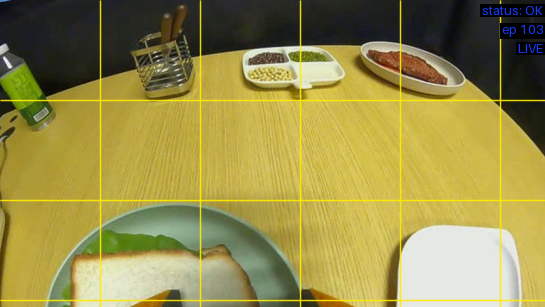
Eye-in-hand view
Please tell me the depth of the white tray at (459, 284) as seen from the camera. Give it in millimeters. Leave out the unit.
169
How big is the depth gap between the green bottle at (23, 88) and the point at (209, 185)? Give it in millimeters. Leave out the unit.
54
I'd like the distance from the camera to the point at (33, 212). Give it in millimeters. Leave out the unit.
240
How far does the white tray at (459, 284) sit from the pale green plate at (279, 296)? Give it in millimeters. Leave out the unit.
159
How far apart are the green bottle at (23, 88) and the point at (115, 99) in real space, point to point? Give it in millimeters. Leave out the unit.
190
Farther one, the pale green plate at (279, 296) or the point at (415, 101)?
point at (415, 101)
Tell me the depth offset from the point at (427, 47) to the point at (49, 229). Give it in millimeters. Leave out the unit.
-441
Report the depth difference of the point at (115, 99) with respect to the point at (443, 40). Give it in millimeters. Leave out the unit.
-218
